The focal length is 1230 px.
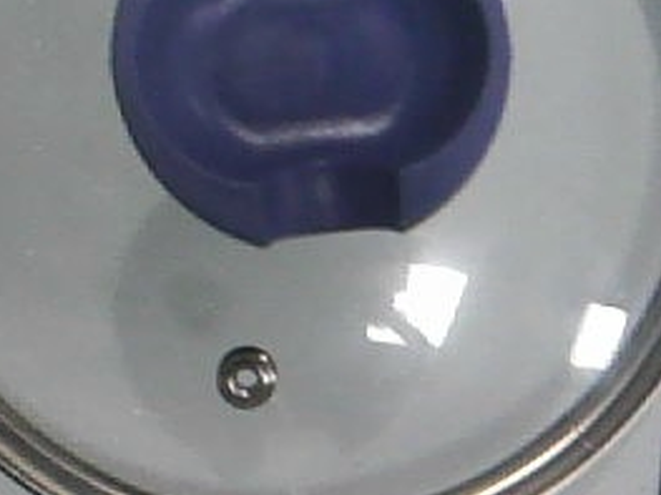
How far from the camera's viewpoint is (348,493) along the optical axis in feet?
0.785

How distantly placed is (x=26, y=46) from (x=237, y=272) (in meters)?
0.061

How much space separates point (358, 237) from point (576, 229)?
0.043 meters

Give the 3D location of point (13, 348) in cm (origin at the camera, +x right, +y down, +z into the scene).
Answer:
(-6.1, 1.9, 23.7)

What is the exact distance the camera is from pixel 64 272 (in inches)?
9.38

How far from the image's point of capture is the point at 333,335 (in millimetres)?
240

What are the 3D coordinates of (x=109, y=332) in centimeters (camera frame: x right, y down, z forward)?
(-4.3, 1.6, 23.8)

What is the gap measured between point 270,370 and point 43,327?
0.148 ft

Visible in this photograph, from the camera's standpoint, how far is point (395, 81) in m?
0.192

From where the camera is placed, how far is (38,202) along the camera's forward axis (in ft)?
0.784

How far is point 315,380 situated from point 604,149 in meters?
0.073

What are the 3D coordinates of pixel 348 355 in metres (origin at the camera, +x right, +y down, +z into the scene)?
(0.003, 0.021, 0.240)

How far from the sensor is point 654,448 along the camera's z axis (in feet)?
0.796

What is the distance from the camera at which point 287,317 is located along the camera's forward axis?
24.0 cm

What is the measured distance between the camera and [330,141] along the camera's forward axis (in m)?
0.188

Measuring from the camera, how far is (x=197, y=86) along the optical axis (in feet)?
0.605

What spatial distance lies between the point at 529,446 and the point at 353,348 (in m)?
0.038

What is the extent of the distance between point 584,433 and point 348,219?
79 millimetres
